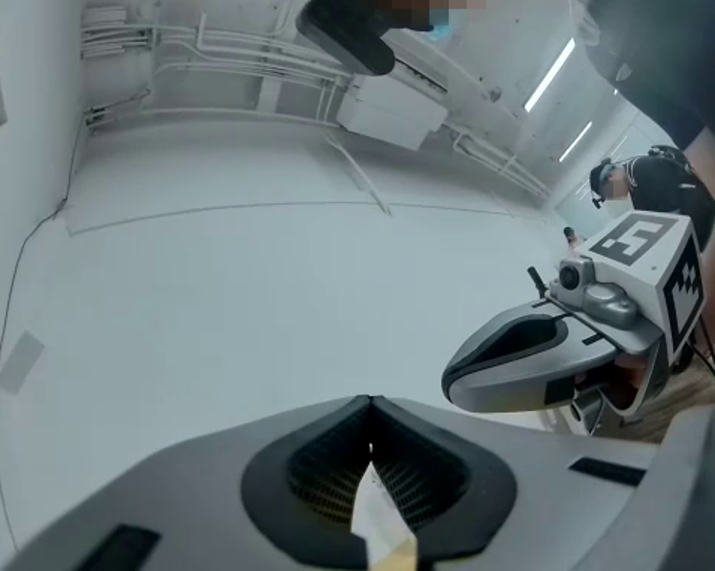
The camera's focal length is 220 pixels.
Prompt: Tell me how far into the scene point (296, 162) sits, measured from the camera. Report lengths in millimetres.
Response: 1427 millimetres

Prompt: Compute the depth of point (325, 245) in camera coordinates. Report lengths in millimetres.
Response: 1053 millimetres

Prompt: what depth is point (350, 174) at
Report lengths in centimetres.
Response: 160.0 centimetres

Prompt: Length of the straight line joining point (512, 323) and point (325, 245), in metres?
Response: 0.966 metres

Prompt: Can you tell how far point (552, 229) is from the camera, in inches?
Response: 159.4 inches

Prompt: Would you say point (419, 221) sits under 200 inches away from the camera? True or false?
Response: True

